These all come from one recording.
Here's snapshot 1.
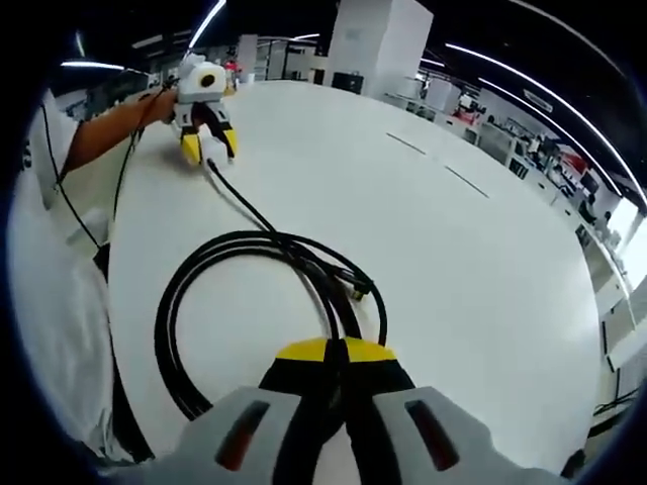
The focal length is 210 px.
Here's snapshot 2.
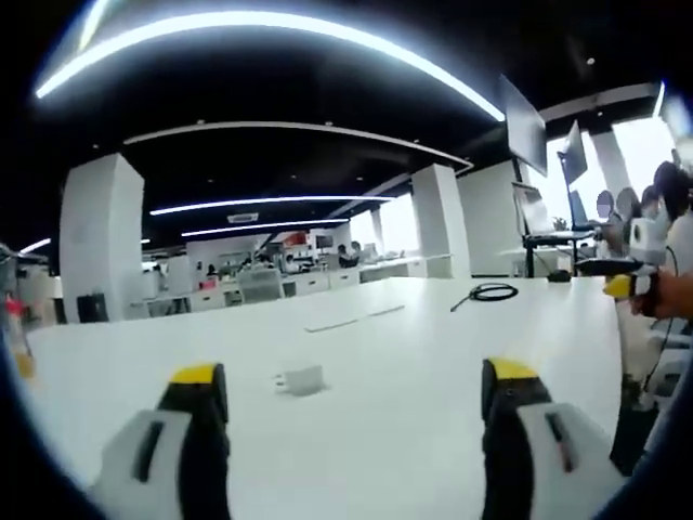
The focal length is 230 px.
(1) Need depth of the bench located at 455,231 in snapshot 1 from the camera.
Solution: It's 0.24 m away.
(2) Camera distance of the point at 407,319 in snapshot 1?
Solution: Roughly 0.15 m from the viewpoint.
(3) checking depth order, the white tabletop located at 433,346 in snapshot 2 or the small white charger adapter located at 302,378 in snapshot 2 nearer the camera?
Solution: The nearer one is the small white charger adapter.
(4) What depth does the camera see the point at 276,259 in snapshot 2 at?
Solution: Looks like 5.73 m.
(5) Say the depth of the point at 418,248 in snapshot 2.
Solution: Close to 5.47 m.
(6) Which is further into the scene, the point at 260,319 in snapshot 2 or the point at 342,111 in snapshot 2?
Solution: It would be the point at 342,111 in snapshot 2.
